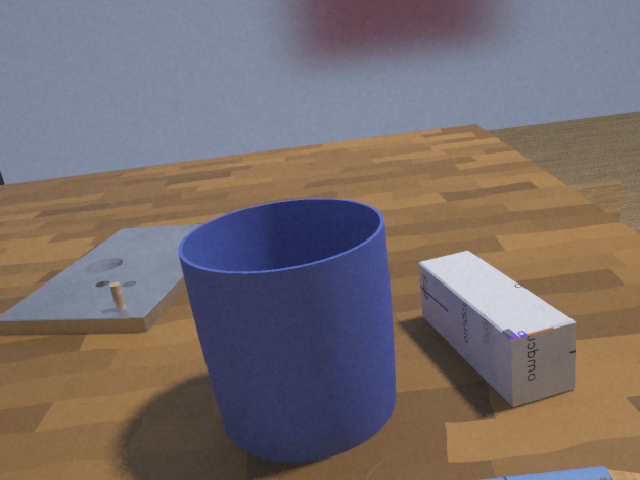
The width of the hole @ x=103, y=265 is 2.6 centimetres.
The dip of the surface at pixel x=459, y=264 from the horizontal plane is 0°.
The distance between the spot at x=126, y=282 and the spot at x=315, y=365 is 21.2 centimetres.
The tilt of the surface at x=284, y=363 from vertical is 2°.
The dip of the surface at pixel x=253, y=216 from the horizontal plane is 90°.
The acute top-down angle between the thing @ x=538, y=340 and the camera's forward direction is 13°.
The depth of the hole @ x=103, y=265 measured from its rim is 0.4 centimetres.
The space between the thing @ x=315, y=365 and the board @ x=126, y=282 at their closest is 8.4 centimetres.
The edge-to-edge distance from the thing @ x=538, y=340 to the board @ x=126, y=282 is 14.9 centimetres.
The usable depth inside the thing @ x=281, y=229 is 7.4 centimetres.
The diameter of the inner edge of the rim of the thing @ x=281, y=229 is 7.4 centimetres.
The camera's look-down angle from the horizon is 21°.
